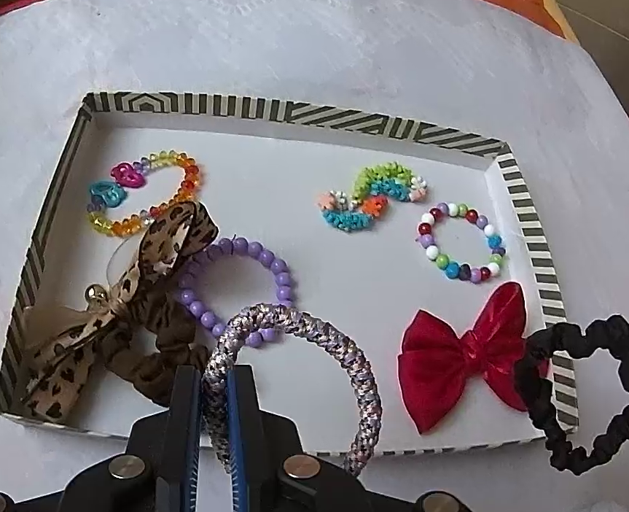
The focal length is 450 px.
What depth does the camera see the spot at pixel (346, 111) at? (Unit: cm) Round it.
31 centimeters
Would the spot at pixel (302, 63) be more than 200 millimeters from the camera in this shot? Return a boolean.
True
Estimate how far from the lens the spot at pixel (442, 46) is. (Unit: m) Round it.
0.38 meters
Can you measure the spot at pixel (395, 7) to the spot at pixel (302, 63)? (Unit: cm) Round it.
12 centimeters
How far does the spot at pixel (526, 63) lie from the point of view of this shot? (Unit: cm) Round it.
41 centimeters
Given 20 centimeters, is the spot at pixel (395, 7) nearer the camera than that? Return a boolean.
False
